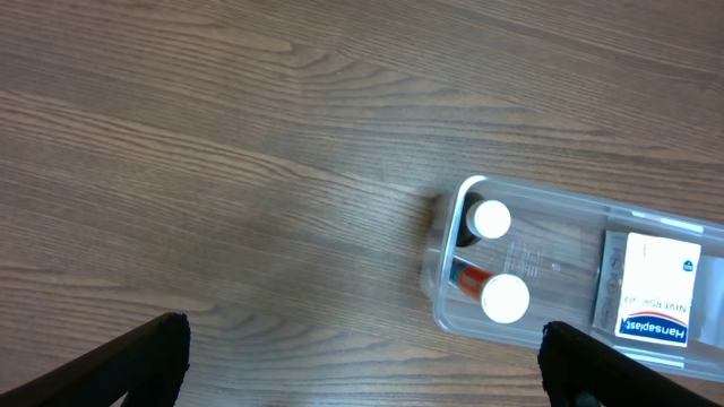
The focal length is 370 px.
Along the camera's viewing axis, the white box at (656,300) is 37.2 cm out.
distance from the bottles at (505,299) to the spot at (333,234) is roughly 18.7 cm
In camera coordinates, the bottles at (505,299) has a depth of 25.6 cm.
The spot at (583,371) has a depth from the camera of 7.7 cm.
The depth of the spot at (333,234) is 38.5 cm.
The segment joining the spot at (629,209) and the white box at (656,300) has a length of 9.7 cm.
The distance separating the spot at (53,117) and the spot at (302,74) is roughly 25.1 cm.
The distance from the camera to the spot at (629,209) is 40.0 cm.
